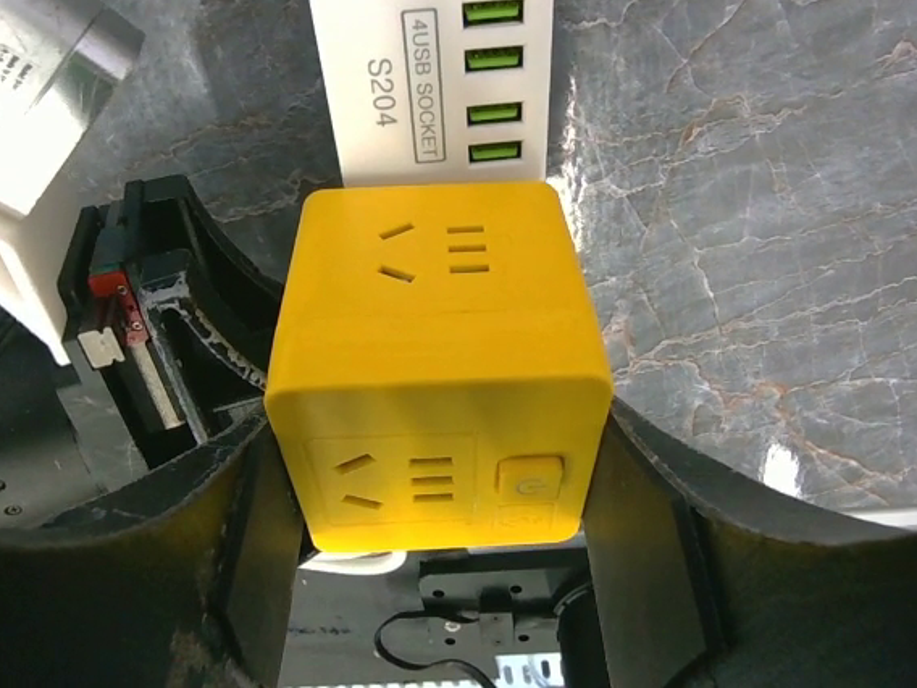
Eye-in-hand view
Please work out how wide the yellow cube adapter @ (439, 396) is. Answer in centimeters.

5.7 centimeters

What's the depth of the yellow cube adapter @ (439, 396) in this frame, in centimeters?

10.6 centimeters

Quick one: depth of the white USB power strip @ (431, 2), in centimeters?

12.8 centimeters

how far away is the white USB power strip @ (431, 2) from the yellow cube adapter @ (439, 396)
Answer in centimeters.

8.0 centimeters

